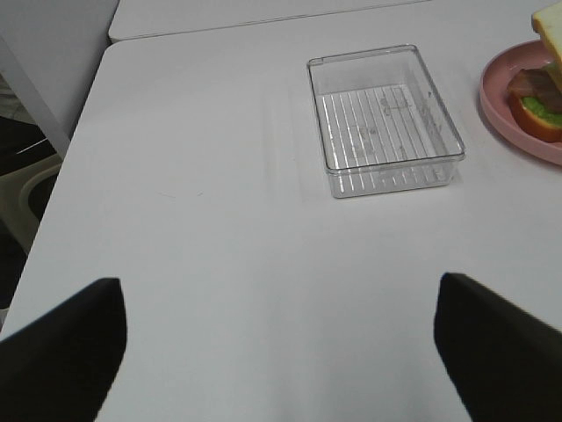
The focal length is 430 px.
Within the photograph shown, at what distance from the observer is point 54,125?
558 mm

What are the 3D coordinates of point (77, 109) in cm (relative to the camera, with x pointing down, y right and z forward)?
(-11.4, -27.9, 60.4)

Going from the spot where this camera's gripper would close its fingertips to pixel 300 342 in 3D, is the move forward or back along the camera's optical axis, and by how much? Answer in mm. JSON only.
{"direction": "forward", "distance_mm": 236}

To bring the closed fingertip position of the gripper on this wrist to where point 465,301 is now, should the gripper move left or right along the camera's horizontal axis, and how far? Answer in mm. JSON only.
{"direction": "right", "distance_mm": 45}

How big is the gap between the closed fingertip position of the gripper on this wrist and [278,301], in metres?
0.270

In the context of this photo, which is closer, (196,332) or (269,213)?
(196,332)

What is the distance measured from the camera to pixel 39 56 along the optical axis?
525 millimetres

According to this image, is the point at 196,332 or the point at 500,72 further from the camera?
the point at 500,72

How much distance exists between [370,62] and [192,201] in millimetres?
275

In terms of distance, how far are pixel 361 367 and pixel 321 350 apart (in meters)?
0.033

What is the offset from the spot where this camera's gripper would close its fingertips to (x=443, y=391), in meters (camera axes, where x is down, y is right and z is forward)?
(0.115, 0.120, 0.201)

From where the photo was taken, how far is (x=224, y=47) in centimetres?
65.7

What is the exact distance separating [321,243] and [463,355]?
0.311 meters

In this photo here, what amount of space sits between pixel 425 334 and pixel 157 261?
25.2cm

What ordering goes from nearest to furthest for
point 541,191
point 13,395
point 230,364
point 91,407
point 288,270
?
point 13,395
point 91,407
point 230,364
point 288,270
point 541,191

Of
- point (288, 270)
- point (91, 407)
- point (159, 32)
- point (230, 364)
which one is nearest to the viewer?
point (91, 407)

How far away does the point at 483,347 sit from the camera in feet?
0.320

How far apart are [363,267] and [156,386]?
0.200 meters

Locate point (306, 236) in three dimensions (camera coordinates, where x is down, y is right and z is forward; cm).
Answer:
(4.4, 2.7, 42.5)

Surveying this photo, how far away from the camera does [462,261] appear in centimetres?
39.0

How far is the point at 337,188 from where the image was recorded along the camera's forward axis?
0.446 m

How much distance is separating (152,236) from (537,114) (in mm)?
422

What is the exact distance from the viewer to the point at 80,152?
1.764 ft

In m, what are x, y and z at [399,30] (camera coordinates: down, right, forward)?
(-0.235, 0.174, 0.636)

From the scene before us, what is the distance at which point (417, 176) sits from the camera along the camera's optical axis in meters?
0.436

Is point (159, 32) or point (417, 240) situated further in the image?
point (159, 32)

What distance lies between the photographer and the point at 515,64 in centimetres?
53.6
